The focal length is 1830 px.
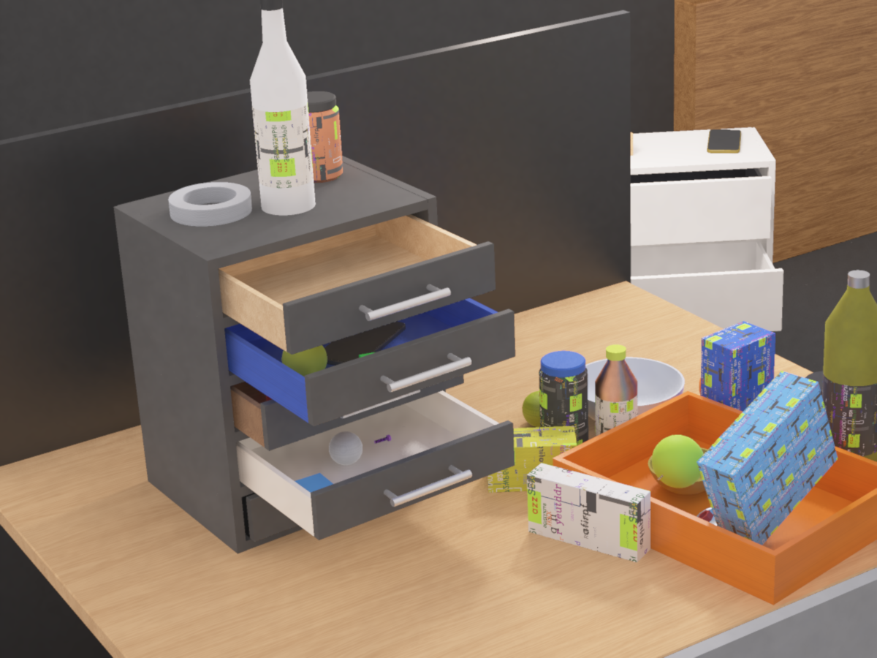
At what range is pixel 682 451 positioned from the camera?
8.439ft

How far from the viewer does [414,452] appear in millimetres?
2614

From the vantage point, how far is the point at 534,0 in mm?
5461

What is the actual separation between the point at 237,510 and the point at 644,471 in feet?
2.037

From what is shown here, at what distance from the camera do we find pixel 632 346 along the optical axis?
316.0 centimetres

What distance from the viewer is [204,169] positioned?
2880mm

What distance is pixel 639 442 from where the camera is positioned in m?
2.755

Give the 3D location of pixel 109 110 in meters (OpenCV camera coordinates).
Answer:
(-1.000, -0.664, 5.556)

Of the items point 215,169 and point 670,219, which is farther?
point 670,219

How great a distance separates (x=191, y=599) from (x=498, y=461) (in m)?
0.463

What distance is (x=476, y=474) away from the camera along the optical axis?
2.527m

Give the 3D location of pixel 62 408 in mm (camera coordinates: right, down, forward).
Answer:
(-594, 125, 2882)

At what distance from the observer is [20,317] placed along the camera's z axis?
279.3 centimetres

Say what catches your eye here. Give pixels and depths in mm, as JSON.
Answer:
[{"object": "jar", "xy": [564, 392], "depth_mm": 2748}, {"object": "ball", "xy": [346, 448], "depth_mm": 2558}]

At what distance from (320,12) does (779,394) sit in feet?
10.651

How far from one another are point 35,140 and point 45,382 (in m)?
0.389

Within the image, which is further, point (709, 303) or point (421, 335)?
point (709, 303)
